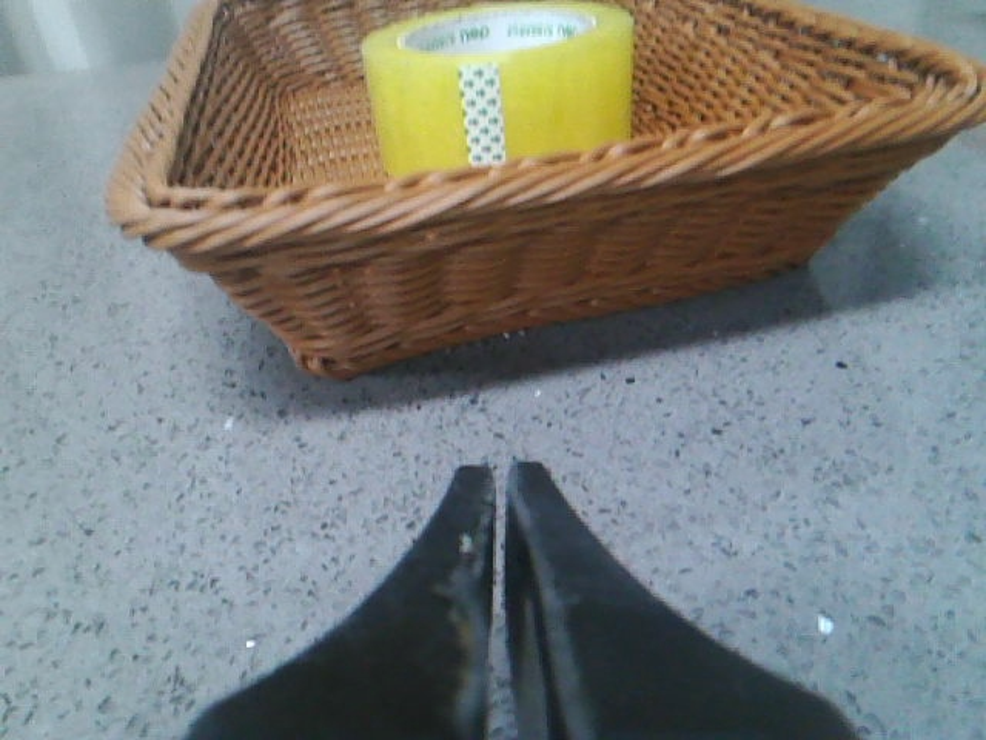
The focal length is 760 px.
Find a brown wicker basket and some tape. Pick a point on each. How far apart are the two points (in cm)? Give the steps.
Brown wicker basket: pixel (487, 269), depth: about 20.2 cm
Tape: pixel (478, 85), depth: about 25.6 cm
Difference in the image plane: about 6.7 cm
Depth difference = 25.6 - 20.2 = 5.4 cm
Straight-line distance = sqrt(difference in the image plane^2 + depth difference^2) = sqrt(6.7^2 + 5.4^2) = 8.6 cm
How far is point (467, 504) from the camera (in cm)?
9.7
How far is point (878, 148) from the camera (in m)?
0.194
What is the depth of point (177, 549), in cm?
17.4
